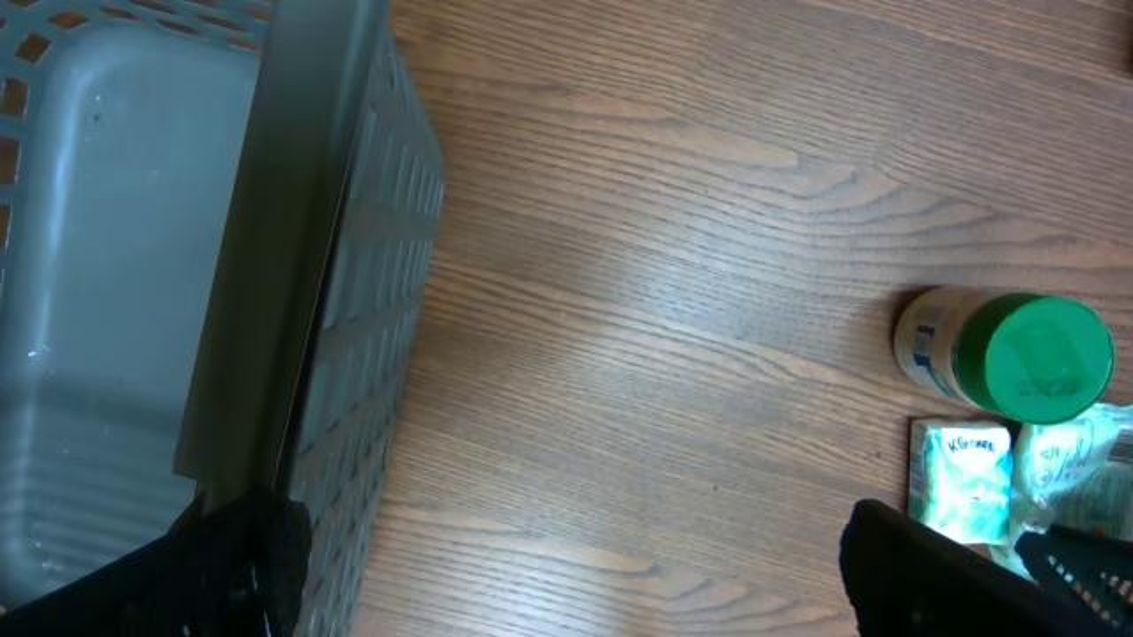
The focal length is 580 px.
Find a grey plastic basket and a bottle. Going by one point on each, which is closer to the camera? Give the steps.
Grey plastic basket: at (131, 370), depth: about 36.2 cm
Bottle: at (1013, 351), depth: about 28.5 cm
Compare the depths: 28.5 < 36.2
Closer to the camera: bottle
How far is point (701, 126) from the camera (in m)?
0.359
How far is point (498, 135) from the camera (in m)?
0.361
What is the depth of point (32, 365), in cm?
35.9
